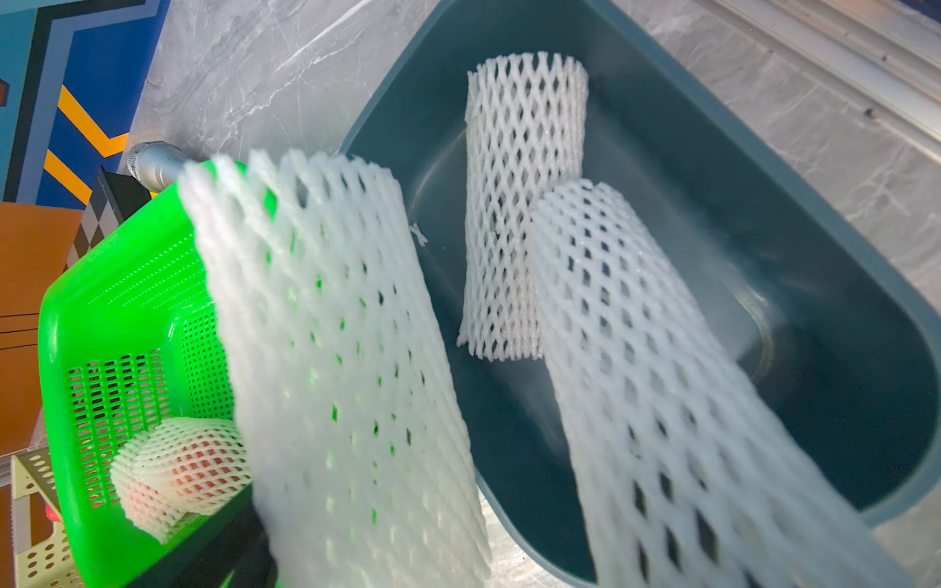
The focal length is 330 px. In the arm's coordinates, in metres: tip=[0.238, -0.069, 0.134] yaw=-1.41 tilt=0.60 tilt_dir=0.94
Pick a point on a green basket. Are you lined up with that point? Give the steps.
Green basket: at (101, 285)
Spot straight below the gripper: (546, 366)
Gap right in the image: about -0.367 m
Gap up in the image: about 0.039 m
Image right, in the arm's axes = (cos(yaw), sin(yaw)) = (cos(-1.41), sin(-1.41)) = (0.160, -0.987)
Image up, in the arm's axes = (-sin(yaw), cos(yaw)) = (0.987, 0.160)
Move = gap right * image right + gap up * image up = -0.367 * (0.160, -0.987) + 0.039 * (0.987, 0.160) = (-0.020, 0.368) m
New position = tip + move = (0.238, -0.069) + (-0.020, 0.368) = (0.218, 0.299) m
Distance to move = sqrt((-0.020)^2 + 0.368^2) = 0.369 m
Lined up (within 0.02 m)? 0.369 >= 0.02, so no
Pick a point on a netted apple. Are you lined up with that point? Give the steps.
Netted apple: at (193, 465)
Spot straight below the gripper: (546, 366)
Gap right in the image: about -0.276 m
Gap up in the image: about -0.099 m
Image right, in the arm's axes = (cos(yaw), sin(yaw)) = (cos(-1.41), sin(-1.41)) = (0.160, -0.987)
Image up, in the arm's axes = (-sin(yaw), cos(yaw)) = (0.987, 0.160)
Move = gap right * image right + gap up * image up = -0.276 * (0.160, -0.987) + (-0.099) * (0.987, 0.160) = (-0.142, 0.257) m
New position = tip + move = (0.238, -0.069) + (-0.142, 0.257) = (0.096, 0.188) m
Distance to move = sqrt((-0.142)^2 + 0.257^2) = 0.294 m
Lined up (within 0.02 m)? 0.294 >= 0.02, so no
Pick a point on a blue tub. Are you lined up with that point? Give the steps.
Blue tub: at (764, 177)
Spot straight below the gripper: (546, 366)
Gap right in the image: about 0.083 m
Gap up in the image: about 0.085 m
Image right, in the arm's axes = (cos(yaw), sin(yaw)) = (cos(-1.41), sin(-1.41)) = (0.160, -0.987)
Image up, in the arm's axes = (-sin(yaw), cos(yaw)) = (0.987, 0.160)
Move = gap right * image right + gap up * image up = 0.083 * (0.160, -0.987) + 0.085 * (0.987, 0.160) = (0.097, -0.068) m
New position = tip + move = (0.238, -0.069) + (0.097, -0.068) = (0.335, -0.137) m
Distance to move = sqrt(0.097^2 + (-0.068)^2) = 0.118 m
Lined up (within 0.02 m)? 0.118 >= 0.02, so no
